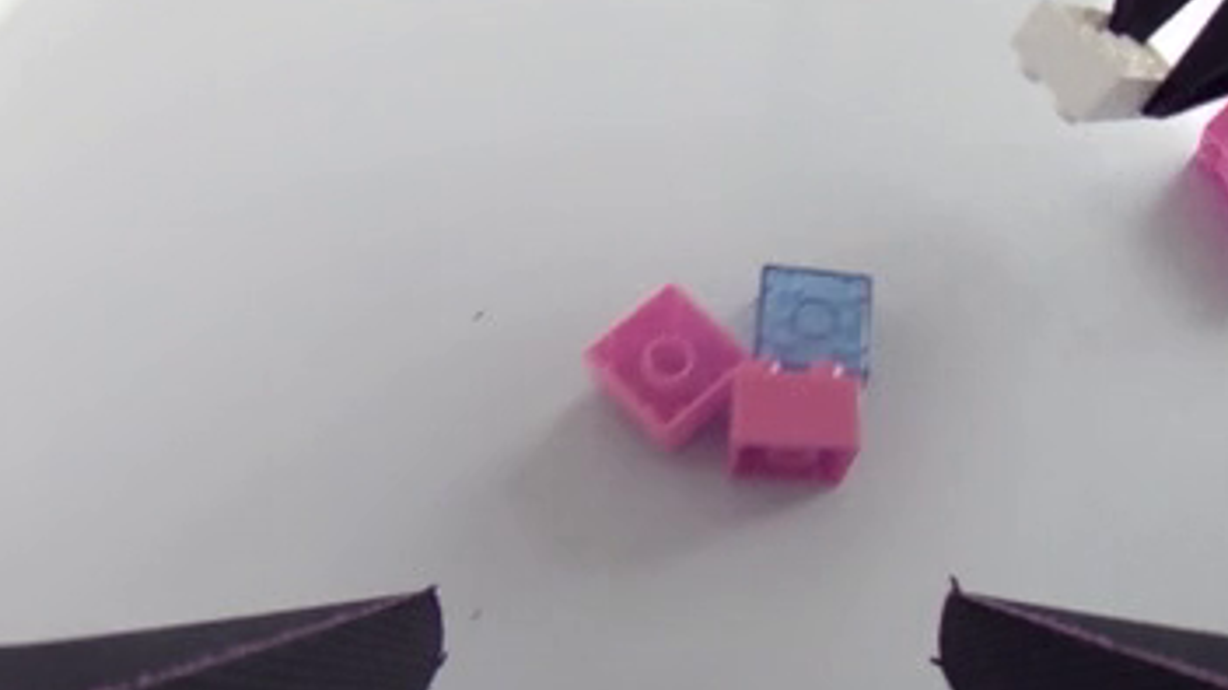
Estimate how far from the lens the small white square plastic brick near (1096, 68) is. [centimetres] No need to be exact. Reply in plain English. I'd estimate 18 cm.
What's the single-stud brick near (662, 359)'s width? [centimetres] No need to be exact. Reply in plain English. About 3 cm, judging by the image.
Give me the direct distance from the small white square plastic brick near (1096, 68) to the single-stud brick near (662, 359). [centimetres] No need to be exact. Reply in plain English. I'd say 15 cm.
